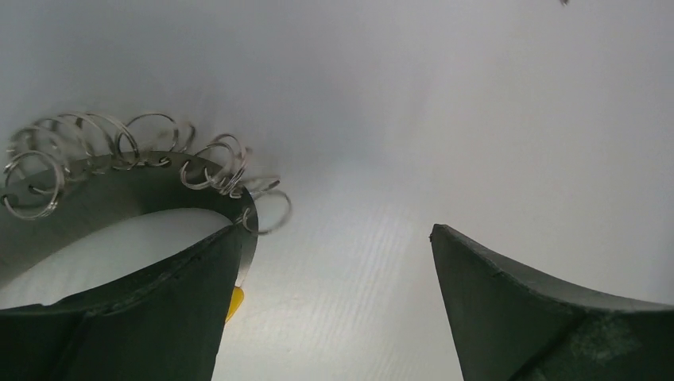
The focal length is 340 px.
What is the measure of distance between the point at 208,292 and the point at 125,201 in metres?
0.051

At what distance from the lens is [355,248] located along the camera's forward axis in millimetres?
184

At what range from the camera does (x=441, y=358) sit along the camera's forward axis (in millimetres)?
233

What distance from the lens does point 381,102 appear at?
0.175 metres

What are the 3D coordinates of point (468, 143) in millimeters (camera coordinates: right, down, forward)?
(78, -31, 208)

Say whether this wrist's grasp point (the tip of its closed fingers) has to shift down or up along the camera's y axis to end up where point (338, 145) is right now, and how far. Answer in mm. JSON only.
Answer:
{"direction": "up", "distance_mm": 41}

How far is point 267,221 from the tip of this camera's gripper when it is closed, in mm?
33

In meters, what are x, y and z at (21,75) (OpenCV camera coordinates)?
(-0.104, -0.039, 0.111)

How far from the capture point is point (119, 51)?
122 mm

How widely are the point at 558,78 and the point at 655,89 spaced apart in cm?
14.1

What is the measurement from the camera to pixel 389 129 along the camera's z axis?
0.590 feet

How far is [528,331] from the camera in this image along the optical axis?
0.244 ft

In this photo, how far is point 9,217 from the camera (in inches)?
4.50

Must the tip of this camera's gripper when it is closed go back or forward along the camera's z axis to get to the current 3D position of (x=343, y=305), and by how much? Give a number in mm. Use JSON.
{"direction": "forward", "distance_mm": 38}

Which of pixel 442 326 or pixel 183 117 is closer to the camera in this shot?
pixel 183 117

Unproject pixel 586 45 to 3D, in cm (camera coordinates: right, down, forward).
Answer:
(17.8, -10.7, 24.4)

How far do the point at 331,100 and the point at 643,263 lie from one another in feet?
1.277

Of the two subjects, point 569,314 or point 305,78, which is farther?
point 305,78

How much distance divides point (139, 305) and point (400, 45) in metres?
0.160

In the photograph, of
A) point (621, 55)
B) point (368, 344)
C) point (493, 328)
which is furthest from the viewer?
point (621, 55)

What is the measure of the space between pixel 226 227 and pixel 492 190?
170mm

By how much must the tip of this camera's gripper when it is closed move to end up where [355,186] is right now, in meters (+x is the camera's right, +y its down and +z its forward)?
(0.010, -0.021, 0.027)

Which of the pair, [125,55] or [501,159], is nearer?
[125,55]

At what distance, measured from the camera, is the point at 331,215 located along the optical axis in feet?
0.568

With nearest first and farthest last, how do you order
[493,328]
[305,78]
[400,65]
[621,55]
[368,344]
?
[493,328]
[305,78]
[400,65]
[368,344]
[621,55]

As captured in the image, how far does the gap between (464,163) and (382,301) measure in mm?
97

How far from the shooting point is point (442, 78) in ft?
0.623
